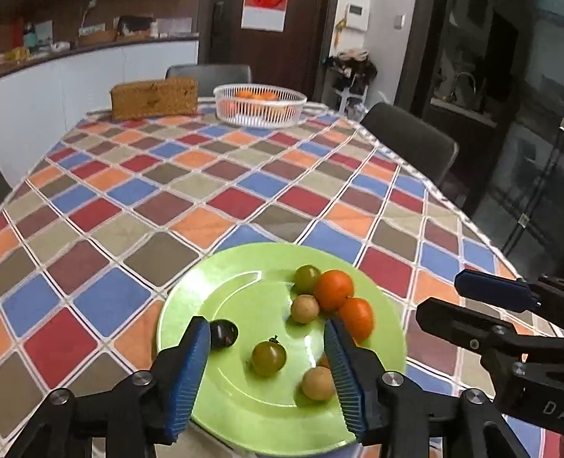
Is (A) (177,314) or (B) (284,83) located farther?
(B) (284,83)

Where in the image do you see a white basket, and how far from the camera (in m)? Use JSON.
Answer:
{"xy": [260, 104], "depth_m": 0.671}

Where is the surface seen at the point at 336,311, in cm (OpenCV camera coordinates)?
(5.1, 7.6, 26.1)

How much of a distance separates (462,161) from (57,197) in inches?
105.68

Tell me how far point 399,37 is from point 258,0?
107.4 cm

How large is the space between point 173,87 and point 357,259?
2.255ft

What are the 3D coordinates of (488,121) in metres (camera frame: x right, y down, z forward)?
(2.023, -1.085, 2.187)

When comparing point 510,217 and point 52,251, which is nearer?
point 52,251

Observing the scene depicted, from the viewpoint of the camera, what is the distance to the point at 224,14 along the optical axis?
1.734 meters

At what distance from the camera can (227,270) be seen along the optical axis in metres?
0.289

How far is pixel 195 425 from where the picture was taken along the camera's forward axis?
174 millimetres

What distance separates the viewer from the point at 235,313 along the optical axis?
0.261m

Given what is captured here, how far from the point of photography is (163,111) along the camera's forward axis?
0.736m

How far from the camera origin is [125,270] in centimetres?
28.6

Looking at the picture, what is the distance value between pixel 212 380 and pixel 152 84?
0.779 meters

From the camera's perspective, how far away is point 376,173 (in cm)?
59.4

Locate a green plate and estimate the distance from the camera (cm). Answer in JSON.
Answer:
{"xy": [231, 302], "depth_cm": 26.9}

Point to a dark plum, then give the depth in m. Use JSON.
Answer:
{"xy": [224, 333], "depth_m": 0.220}

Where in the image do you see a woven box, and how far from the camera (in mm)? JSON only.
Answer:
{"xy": [154, 99], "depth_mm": 706}

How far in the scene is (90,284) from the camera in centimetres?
26.1

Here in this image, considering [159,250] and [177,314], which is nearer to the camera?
[177,314]
